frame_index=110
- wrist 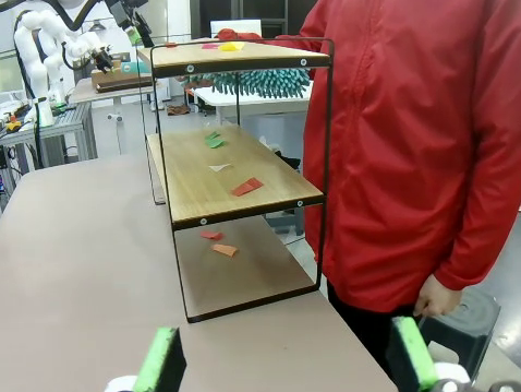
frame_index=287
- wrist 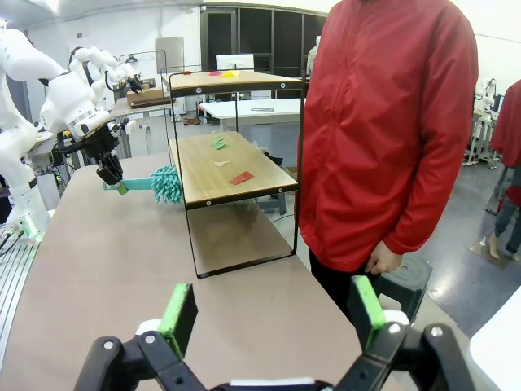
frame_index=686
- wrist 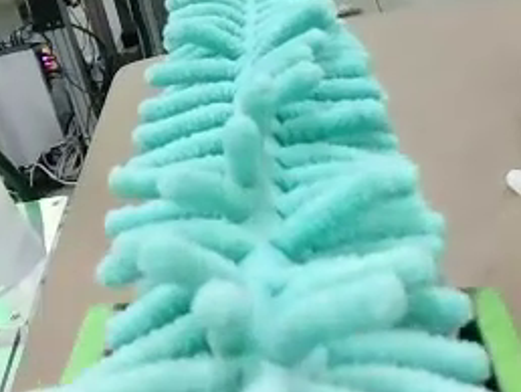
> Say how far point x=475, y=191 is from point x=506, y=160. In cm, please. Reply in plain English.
The Euclidean distance from point x=475, y=191 to point x=506, y=160 measures 4.8cm.
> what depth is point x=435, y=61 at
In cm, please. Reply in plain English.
From where the picture was taken, point x=435, y=61 is about 73.5cm away.
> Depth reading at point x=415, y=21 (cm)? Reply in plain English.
The camera is separated from point x=415, y=21 by 83.8cm.
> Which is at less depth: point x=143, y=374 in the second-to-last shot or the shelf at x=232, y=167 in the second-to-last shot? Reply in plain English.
Comparing point x=143, y=374 in the second-to-last shot and the shelf at x=232, y=167 in the second-to-last shot, the smaller distance from the camera belongs to point x=143, y=374 in the second-to-last shot.
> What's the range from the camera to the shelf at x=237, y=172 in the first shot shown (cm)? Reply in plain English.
The camera is separated from the shelf at x=237, y=172 in the first shot shown by 59.8cm.
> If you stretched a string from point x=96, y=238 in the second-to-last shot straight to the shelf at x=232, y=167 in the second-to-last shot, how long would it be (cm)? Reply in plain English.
Taking depth into account, point x=96, y=238 in the second-to-last shot and the shelf at x=232, y=167 in the second-to-last shot are 38.2cm apart.
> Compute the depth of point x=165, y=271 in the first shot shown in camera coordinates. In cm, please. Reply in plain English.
The z-distance from the camera to point x=165, y=271 in the first shot shown is 63.8cm.
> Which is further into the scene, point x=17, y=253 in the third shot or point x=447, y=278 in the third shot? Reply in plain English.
For point x=17, y=253 in the third shot versus point x=447, y=278 in the third shot, the deeper object is point x=17, y=253 in the third shot.
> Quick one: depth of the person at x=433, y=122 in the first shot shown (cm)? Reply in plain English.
The person at x=433, y=122 in the first shot shown lies at roughly 49.8cm from the camera.
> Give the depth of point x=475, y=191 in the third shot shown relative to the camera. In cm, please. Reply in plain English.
The depth of point x=475, y=191 in the third shot shown is 55.0cm.
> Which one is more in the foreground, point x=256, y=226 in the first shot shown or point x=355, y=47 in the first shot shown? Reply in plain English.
Between point x=256, y=226 in the first shot shown and point x=355, y=47 in the first shot shown, the lens is nearest to point x=355, y=47 in the first shot shown.
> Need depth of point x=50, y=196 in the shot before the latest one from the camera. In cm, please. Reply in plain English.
Measured from the camera, point x=50, y=196 in the shot before the latest one is 221.5cm away.
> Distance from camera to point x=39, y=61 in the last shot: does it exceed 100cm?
yes
